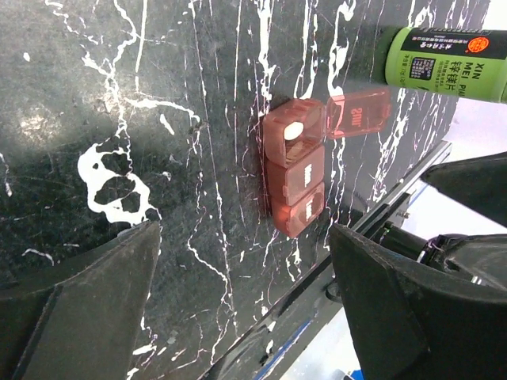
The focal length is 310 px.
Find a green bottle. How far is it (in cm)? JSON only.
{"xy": [447, 64], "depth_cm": 23.4}
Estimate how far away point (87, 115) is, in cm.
11.1
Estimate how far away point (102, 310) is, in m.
0.098
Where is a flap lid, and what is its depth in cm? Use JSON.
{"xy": [360, 113], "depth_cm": 18.6}
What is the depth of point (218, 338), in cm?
23.6
